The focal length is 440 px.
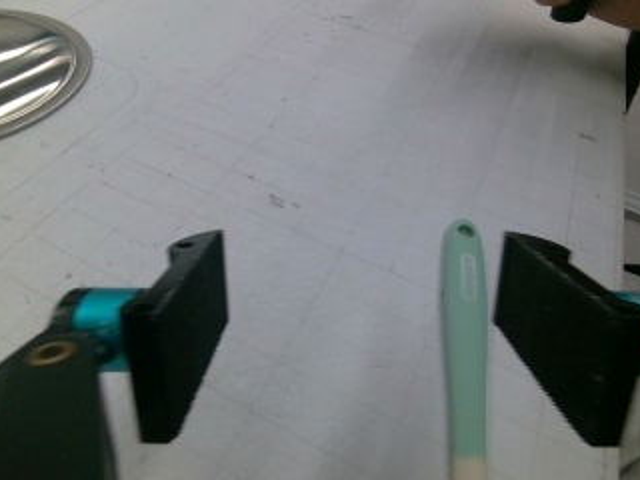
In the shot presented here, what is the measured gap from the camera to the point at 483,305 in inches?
7.33

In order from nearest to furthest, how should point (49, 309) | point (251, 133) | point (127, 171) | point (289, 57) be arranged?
point (49, 309) → point (127, 171) → point (251, 133) → point (289, 57)

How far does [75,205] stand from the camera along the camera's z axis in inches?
7.98

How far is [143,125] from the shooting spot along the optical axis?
24.1 centimetres

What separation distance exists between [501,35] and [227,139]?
0.791ft

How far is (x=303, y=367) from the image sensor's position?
16.5cm

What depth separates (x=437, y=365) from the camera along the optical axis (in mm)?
169

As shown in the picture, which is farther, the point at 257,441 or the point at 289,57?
the point at 289,57

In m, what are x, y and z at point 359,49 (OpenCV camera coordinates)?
(0.028, -0.136, 0.309)

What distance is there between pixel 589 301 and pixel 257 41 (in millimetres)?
289

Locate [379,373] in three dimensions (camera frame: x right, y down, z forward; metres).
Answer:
(0.022, 0.051, 0.166)

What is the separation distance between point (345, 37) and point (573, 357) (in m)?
0.295

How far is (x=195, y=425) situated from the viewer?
0.149 meters

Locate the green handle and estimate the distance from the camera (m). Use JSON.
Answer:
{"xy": [463, 331], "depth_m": 0.177}

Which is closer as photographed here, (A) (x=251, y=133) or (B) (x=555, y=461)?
(B) (x=555, y=461)

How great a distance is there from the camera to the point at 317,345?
17.1cm

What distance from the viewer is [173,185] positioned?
0.706ft

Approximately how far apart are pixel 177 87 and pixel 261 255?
0.450 ft
